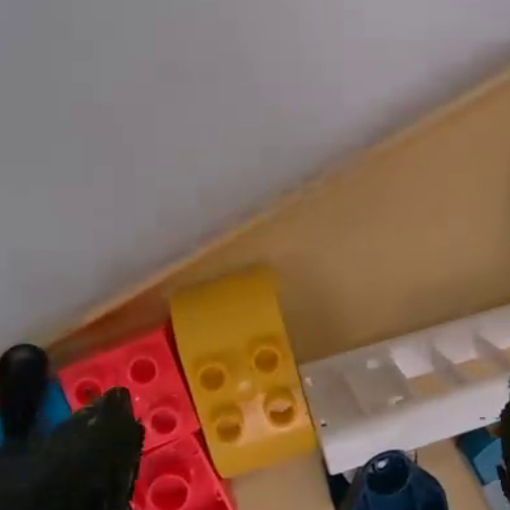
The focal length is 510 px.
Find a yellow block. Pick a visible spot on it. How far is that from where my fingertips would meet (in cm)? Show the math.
Where the fingertips would meet: at (315, 418), depth ≈ 9.5 cm
Yellow block: at (233, 347), depth ≈ 15.1 cm
Ahead = object depth − fingertip depth = 15.1 − 9.5 = 5.6 cm
Right of the fingertips ≈ -2.4 cm
Down from the fingertips ≈ -0.1 cm
Distance = √(ahead² + right² + down²) = √(5.6² + (-2.4)² + (-0.1)²) = 6.1 cm
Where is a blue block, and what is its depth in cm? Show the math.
Location: (394, 502)
Edge pixels: (345, 496), (445, 496)
Size in pixels = 445 − 345 = 100 px
Real size ≈ 2.9 cm
Distance = focal length × real size ÷ size in pixels = 510 × 2.9 ÷ 100 = 14.8 cm
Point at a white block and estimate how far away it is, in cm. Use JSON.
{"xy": [368, 402], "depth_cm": 14.7}
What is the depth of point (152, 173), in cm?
16.5
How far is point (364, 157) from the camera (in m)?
0.174
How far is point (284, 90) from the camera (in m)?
0.169
